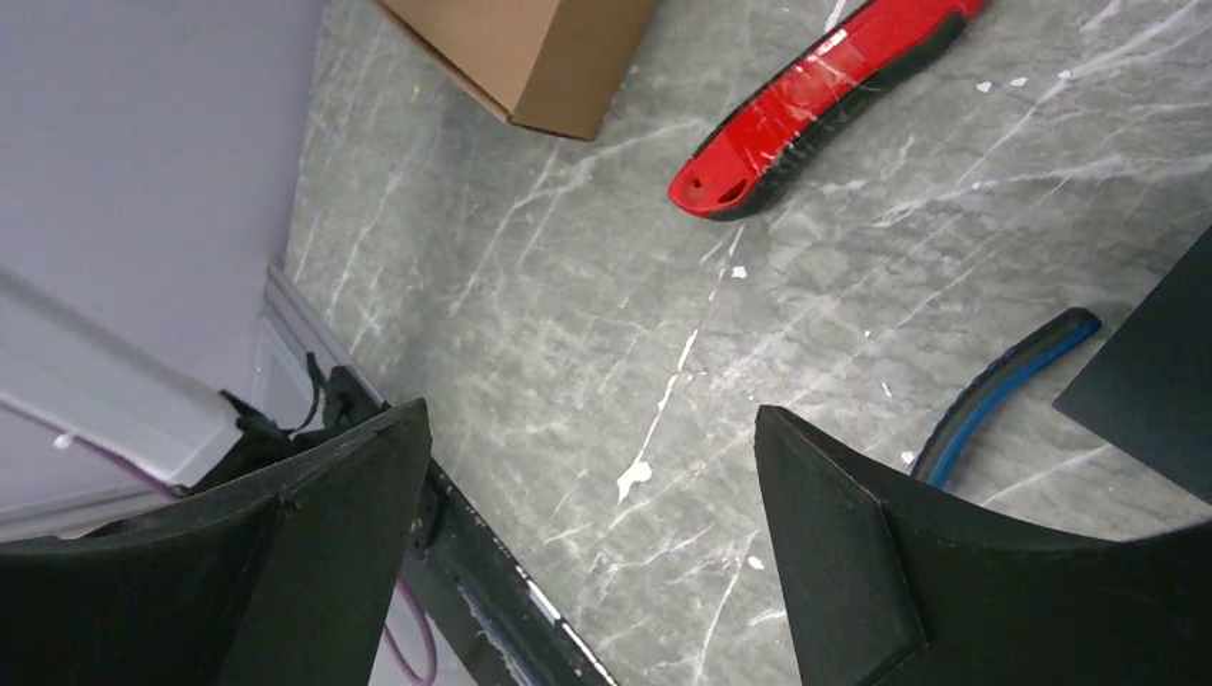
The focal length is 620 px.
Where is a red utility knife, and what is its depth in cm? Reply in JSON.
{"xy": [893, 35], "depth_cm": 22.8}
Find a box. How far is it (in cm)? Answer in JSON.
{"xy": [536, 53], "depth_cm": 29.3}
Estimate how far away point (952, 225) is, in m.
0.236
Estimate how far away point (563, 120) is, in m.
0.330
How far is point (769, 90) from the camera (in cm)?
26.0
